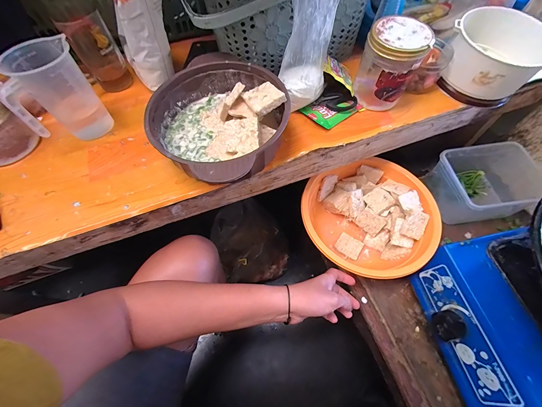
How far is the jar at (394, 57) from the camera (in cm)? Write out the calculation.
Endpoints: (415, 19), (360, 105)
True size ≈ 16.8 cm
Size in pixels = √((415 - 360)² + (105 - 19)²) = 102 px
Focal length ≈ 240 px
Depth = focal length · true size / size in pixels = 240 · 16.8 / 102 = 39.5 cm
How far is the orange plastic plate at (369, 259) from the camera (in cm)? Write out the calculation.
Endpoints: (301, 218), (441, 218)
True size ≈ 30.8 cm
Size in pixels = 441 - 301 = 140 px
Depth = focal length · true size / size in pixels = 240 · 30.8 / 140 = 52.8 cm
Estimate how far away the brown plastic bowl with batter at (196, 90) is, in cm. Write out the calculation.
Endpoints: (143, 122), (288, 122)
True size ≈ 22.6 cm
Size in pixels = 288 - 143 = 145 px
Depth = focal length · true size / size in pixels = 240 · 22.6 / 145 = 37.4 cm
